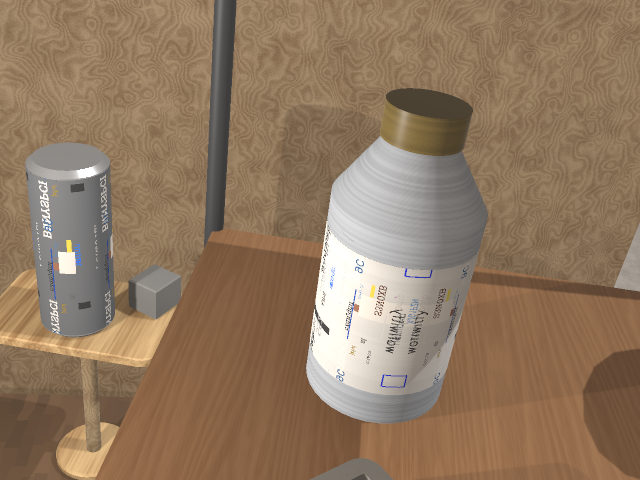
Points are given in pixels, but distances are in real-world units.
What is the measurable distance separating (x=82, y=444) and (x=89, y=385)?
0.257ft

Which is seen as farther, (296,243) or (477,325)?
(296,243)

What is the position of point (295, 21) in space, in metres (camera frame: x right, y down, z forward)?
(-0.029, -0.259, 0.826)

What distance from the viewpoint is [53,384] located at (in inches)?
42.38

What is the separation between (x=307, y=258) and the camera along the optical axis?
1.226ft

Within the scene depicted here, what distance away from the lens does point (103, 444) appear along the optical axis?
61.6cm

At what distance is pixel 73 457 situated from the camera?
0.600 m

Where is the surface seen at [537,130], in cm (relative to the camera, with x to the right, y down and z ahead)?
(28.8, -14.5, 92.4)

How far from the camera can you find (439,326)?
10.07 inches

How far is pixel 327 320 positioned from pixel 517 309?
5.22 inches

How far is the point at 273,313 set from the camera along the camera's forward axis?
0.328m

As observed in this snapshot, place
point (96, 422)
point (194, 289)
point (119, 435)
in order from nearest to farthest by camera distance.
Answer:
point (119, 435)
point (194, 289)
point (96, 422)

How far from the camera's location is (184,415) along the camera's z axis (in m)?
0.265

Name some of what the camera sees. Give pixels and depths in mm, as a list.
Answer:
- block (154, 291): 525 mm
- can (72, 237): 463 mm

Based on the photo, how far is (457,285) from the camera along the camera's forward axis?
0.250 metres

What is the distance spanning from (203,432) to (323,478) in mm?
54

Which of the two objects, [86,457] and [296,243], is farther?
[86,457]

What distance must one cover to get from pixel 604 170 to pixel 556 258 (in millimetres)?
148
